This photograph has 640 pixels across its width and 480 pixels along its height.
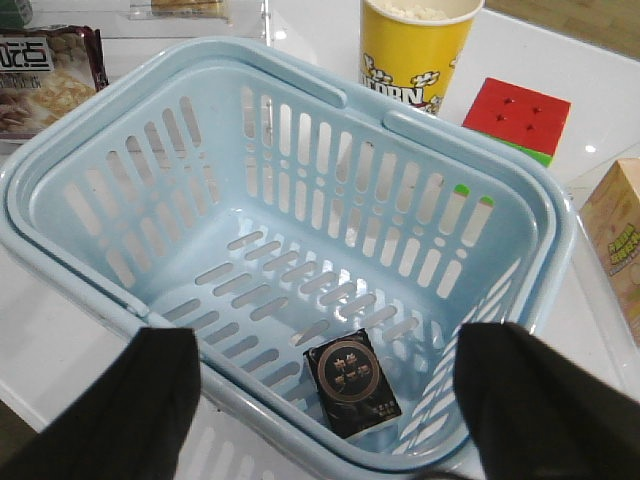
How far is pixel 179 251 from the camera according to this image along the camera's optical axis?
0.472 m

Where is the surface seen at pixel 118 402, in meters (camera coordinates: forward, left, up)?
(0.085, 0.034, -0.030)

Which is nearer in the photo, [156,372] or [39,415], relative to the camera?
[156,372]

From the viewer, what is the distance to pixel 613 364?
433 millimetres

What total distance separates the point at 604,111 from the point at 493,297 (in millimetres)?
443

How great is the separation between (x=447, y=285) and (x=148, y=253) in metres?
0.263

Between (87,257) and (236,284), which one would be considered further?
(236,284)

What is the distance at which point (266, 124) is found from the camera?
16.66 inches

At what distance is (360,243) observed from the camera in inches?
17.84

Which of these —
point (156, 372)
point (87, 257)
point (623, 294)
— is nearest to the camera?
point (156, 372)

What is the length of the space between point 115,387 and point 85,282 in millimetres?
187

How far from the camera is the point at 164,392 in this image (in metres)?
0.089

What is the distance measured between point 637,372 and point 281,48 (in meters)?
0.568

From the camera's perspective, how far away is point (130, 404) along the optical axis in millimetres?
85

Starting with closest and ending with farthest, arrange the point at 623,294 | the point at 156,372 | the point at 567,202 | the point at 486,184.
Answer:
the point at 156,372 < the point at 567,202 < the point at 486,184 < the point at 623,294

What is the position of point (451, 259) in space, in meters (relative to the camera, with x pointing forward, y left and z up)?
(0.398, -0.109, -0.025)

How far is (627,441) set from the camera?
0.069 meters

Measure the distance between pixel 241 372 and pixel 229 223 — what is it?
0.286 m

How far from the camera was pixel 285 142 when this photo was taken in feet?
1.376

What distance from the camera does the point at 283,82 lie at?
0.384 meters

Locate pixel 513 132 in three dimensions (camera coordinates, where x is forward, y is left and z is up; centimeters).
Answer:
(47.2, -18.7, 9.1)

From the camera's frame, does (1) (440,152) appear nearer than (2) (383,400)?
Yes

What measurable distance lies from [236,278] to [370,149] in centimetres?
17.7
